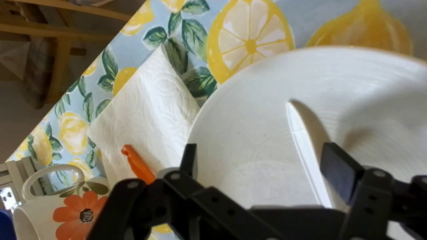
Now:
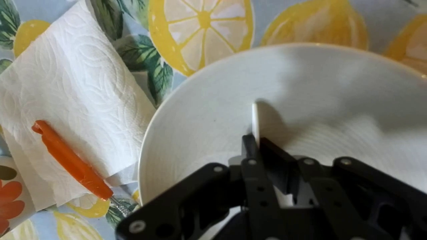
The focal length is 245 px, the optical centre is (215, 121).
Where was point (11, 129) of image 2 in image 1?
[107, 153]
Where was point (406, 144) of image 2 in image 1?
out of view
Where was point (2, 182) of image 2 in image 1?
[98, 196]
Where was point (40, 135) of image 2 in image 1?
[126, 157]
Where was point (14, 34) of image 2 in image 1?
[113, 79]
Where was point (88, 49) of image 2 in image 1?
[162, 83]
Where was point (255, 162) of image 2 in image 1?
on the gripper
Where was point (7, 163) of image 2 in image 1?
[102, 182]
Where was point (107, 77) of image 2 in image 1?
[175, 104]
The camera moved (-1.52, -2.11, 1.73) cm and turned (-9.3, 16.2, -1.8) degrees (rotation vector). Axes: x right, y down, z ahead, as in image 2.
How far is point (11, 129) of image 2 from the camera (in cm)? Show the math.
In image 1: (107, 153)
Lens distortion: small
Corrected for the turn = (107, 153) rotated by (9.3, -16.2, 1.8) degrees = (10, 110)
Shift in y = 110 - 129 = -19 px
Pixels from centre = 110 - 121 = -11 px
Depth = (focal length * move down - pixels from centre * move ahead) / shift = (245 * (-2.11) - (-11) * 1.73) / (-19) = (-516.95 - (-19.03)) / (-19) = -497.92 / (-19) = 26.2 cm
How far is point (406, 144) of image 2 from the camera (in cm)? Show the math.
In image 1: out of view, so can't triangulate
Depth by eye ~ 13.8 cm
